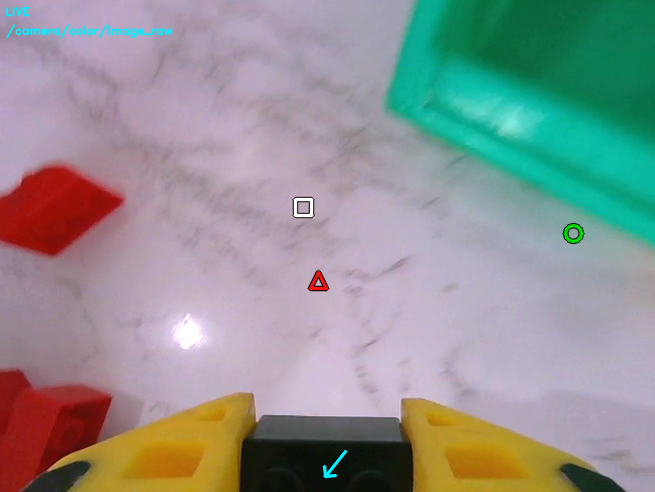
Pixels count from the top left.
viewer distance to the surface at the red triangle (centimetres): 19
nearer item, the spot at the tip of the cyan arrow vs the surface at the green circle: spot at the tip of the cyan arrow
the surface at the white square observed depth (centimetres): 20
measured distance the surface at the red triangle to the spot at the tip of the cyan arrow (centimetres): 12
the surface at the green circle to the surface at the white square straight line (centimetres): 11
